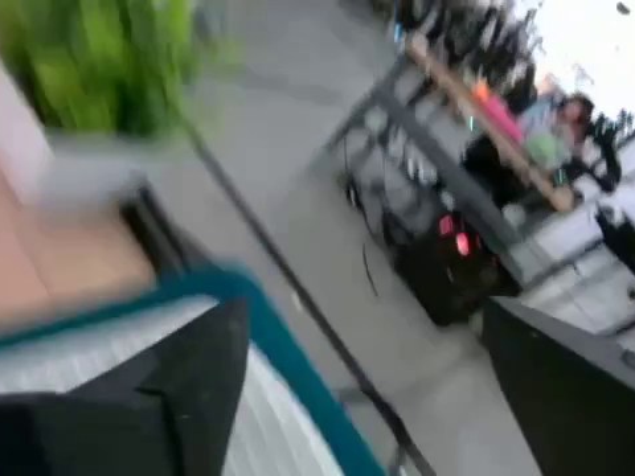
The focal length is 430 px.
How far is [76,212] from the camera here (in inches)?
10.70

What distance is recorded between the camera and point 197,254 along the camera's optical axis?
0.961ft

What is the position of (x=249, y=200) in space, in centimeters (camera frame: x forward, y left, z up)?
(195.1, 30.5, 17.0)

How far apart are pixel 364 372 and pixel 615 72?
309.4cm

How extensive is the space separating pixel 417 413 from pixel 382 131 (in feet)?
5.73

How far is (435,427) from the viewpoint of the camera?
174.6 centimetres

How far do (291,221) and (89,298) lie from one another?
1817 millimetres

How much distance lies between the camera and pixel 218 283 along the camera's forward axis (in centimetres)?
22.5

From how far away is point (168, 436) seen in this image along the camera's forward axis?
0.06 meters

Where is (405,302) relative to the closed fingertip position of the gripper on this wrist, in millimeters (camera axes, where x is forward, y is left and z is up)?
(2125, -450, -318)

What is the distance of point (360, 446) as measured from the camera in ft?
0.69

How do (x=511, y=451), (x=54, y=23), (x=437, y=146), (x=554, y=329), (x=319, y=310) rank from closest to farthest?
(x=554, y=329) → (x=54, y=23) → (x=319, y=310) → (x=511, y=451) → (x=437, y=146)

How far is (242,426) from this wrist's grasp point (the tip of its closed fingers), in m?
0.07

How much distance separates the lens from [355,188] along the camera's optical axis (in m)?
2.63

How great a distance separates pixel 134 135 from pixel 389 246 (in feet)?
7.59

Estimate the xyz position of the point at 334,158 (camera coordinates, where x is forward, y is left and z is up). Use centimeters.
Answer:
(279.6, -11.1, 52.1)

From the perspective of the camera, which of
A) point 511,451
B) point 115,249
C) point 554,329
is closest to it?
point 554,329

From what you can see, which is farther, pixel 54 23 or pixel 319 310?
pixel 319 310

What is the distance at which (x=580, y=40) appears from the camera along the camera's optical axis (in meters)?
3.25

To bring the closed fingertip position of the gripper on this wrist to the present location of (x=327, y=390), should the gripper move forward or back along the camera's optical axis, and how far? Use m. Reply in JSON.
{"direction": "forward", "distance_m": 0.109}

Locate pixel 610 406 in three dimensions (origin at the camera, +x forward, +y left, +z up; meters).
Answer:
(0.064, -0.046, -0.026)

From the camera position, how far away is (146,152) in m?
0.25

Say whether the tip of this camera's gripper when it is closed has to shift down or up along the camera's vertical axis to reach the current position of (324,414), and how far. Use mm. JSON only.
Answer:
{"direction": "down", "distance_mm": 69}

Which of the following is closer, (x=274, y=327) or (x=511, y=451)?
(x=274, y=327)

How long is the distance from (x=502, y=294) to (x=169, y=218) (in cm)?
207.7

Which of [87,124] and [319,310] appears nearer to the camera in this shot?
[87,124]

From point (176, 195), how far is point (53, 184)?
1555mm
